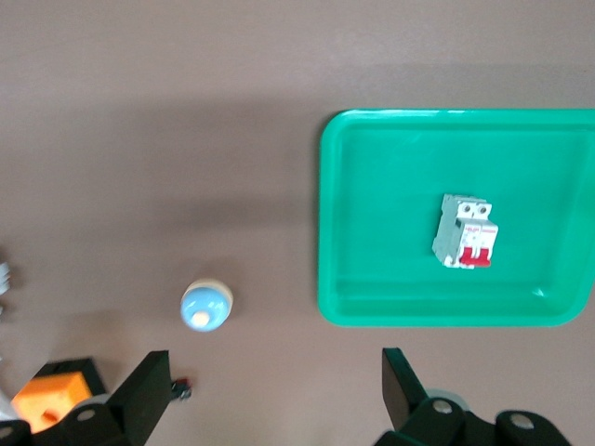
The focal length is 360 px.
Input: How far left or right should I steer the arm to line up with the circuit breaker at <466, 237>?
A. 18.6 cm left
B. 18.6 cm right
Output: B
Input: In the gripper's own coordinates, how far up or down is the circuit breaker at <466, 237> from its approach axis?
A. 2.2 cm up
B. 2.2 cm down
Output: A
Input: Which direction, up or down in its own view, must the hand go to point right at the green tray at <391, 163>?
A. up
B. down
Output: A
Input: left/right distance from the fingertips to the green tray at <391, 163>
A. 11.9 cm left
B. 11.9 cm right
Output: B
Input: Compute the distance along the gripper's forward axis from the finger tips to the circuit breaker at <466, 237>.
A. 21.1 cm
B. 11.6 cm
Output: A
